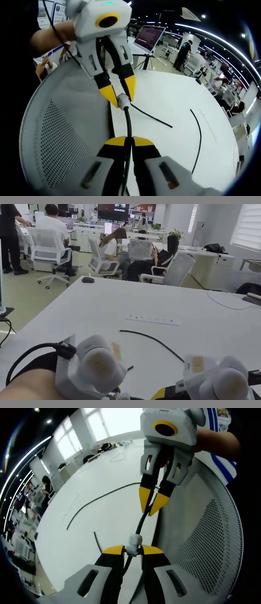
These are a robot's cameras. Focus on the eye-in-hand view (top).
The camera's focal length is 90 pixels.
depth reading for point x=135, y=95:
43.2 cm
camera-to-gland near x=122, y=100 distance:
14.1 cm
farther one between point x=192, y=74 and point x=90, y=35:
point x=192, y=74
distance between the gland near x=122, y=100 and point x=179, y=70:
387.5 cm
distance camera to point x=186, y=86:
64.1 cm
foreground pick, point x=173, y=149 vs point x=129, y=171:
point x=129, y=171
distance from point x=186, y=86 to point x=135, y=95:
52.5 cm
